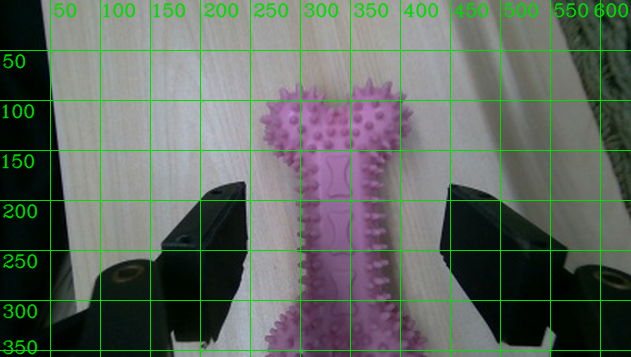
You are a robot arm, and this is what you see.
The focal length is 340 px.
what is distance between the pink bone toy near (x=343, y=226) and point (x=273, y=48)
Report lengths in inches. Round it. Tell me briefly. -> Just about 4 inches.
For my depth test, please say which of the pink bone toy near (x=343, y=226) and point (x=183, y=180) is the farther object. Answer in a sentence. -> That would be point (x=183, y=180).
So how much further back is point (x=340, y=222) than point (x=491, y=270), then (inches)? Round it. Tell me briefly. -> Roughly 2 inches.
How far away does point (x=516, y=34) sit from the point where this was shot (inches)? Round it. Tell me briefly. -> Somewhere near 6 inches.
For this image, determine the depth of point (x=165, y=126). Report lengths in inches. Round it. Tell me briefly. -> Close to 6 inches.
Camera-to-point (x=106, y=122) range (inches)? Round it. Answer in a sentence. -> The depth is 6 inches.
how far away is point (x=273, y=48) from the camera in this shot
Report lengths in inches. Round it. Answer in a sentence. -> Its depth is about 6 inches.
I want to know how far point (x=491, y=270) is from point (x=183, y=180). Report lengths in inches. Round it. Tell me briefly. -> About 5 inches, straight-line.
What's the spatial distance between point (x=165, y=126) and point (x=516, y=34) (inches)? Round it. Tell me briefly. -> roughly 7 inches
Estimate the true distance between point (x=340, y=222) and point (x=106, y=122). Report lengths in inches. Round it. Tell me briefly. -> Best guess: 5 inches.
